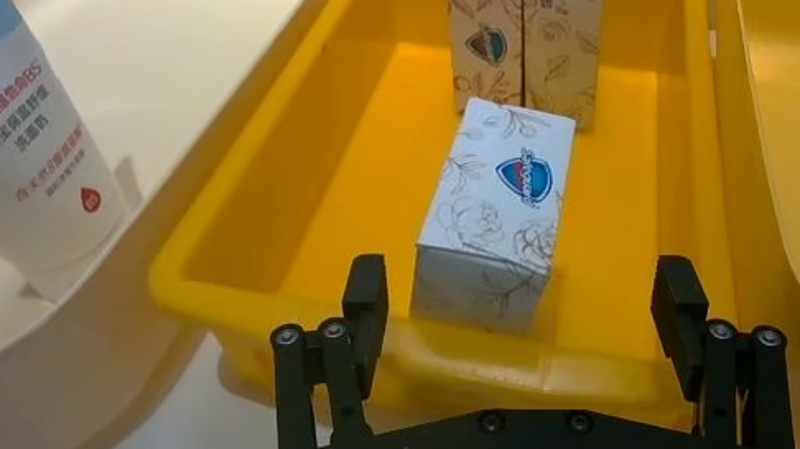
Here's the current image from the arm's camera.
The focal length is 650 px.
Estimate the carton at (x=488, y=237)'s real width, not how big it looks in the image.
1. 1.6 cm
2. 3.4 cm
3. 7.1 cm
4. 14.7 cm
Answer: 2
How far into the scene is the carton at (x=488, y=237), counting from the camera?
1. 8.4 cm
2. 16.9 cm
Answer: 2
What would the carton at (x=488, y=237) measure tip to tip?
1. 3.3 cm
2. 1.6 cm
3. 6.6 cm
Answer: 3
